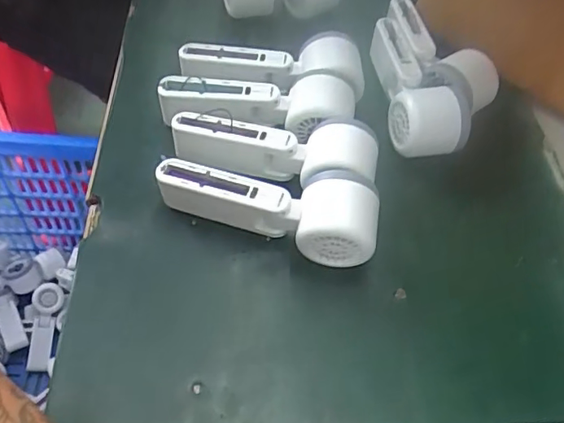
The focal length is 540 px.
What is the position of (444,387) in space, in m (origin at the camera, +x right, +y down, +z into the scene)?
(0.111, 0.120, 0.371)

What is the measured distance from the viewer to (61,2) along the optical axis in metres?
0.716

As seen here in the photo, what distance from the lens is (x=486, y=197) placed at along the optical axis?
0.463 m

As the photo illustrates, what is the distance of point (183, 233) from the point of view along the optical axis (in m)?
0.419

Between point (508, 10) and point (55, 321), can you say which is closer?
point (508, 10)

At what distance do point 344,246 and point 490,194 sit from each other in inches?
6.33

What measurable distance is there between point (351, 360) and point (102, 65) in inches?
23.55

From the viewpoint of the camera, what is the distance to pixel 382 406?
14.27 inches

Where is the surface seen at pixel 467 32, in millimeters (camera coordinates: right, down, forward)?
(185, -178, 539)

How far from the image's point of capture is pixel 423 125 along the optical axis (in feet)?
1.502

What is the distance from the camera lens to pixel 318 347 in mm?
383

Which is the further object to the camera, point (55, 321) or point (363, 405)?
point (55, 321)

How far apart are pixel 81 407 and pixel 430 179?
1.063 ft

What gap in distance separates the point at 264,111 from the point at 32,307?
2.680 feet

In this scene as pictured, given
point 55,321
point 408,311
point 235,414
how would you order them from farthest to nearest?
point 55,321 > point 408,311 > point 235,414

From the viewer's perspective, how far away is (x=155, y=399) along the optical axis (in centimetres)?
34.3

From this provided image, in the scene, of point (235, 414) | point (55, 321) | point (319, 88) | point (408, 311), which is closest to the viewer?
point (235, 414)

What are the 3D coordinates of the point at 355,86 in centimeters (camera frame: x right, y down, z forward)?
(6.4, -11.0, 47.4)

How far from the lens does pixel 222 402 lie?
0.349 metres

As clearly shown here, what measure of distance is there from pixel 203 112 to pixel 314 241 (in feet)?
0.483

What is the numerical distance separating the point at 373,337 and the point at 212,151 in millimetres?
190

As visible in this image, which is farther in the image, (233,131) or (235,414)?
(233,131)

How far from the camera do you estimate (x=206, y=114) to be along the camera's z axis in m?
0.442
